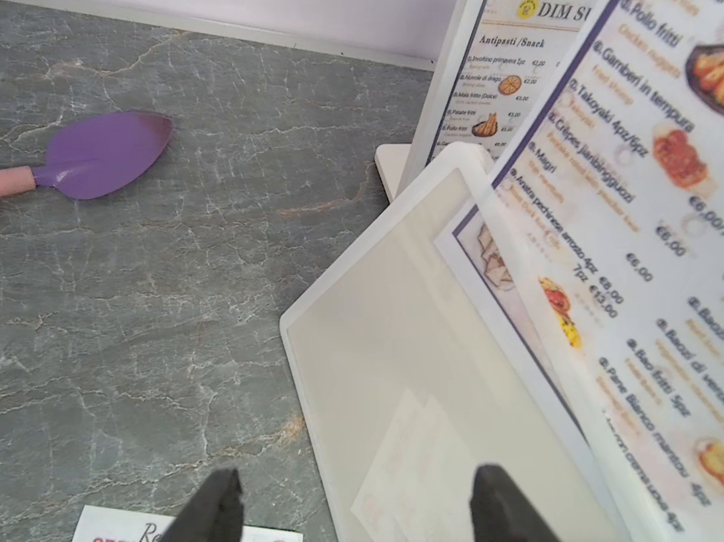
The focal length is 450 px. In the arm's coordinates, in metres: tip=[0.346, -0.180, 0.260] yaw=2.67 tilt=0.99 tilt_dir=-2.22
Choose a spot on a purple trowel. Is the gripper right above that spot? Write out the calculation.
Purple trowel: pixel (102, 151)
Where the gripper would land: (254, 501)
Gap right in the image ~ -0.152 m
Gap up in the image ~ 0.243 m
Image right, in the arm's axes = (cos(yaw), sin(yaw)) = (cos(2.67), sin(2.67)) = (-0.891, 0.454)
Image up, in the arm's axes = (-sin(yaw), cos(yaw)) = (-0.454, -0.891)
Move = gap right * image right + gap up * image up = -0.152 * (-0.891, 0.454) + 0.243 * (-0.454, -0.891) = (0.025, -0.286) m
New position = tip + move = (0.346, -0.180) + (0.025, -0.286) = (0.371, -0.466) m
Length of the move = sqrt(0.025**2 + (-0.286)**2) = 0.287 m
Lined up (within 0.02 m)? 0.287 >= 0.02, so no
